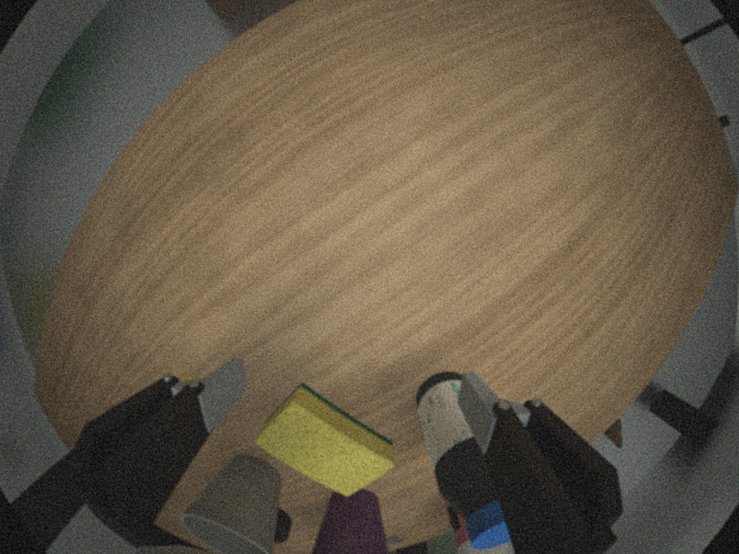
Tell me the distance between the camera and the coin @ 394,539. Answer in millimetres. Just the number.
233
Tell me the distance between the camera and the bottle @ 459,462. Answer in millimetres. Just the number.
106
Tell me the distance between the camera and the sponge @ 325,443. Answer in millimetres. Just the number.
173
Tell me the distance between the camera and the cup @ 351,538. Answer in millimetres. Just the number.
149
